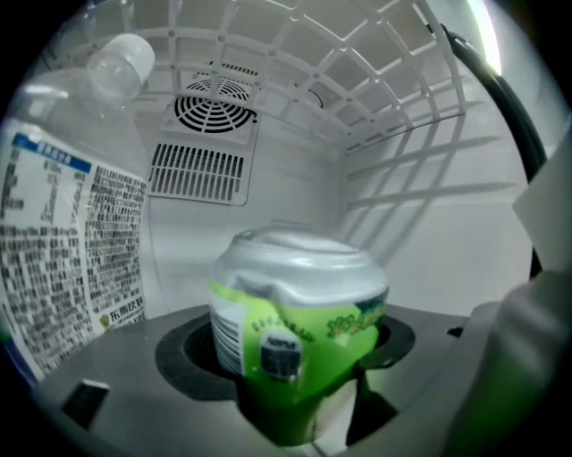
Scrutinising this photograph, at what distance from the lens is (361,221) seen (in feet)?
0.480

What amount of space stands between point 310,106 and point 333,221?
134 millimetres

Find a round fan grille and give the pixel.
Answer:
[213,108]

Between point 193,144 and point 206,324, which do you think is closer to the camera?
point 206,324

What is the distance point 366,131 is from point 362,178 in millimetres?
54

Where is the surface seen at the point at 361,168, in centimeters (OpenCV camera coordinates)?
(9.1, -7.6, 14.7)

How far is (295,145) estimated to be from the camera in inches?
5.92

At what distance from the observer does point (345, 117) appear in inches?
4.07

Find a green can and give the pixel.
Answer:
(299,326)

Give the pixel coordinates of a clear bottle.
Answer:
(76, 224)

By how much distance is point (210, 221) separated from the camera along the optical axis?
11.1 cm

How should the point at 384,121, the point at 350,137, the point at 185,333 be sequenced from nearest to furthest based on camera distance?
the point at 185,333, the point at 384,121, the point at 350,137

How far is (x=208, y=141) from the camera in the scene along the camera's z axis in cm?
10.1

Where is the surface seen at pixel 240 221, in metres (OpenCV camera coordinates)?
(-0.044, -0.007, 0.123)

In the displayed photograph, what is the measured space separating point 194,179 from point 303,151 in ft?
0.420

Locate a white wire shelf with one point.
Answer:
(357, 81)

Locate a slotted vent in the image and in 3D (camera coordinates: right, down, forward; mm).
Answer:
(198,172), at (-80, -51, 103)

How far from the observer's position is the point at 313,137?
0.164 m

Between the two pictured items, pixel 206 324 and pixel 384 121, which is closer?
pixel 206 324

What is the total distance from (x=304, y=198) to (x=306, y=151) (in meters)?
0.064

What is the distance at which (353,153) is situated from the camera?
155mm

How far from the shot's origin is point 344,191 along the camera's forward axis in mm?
169
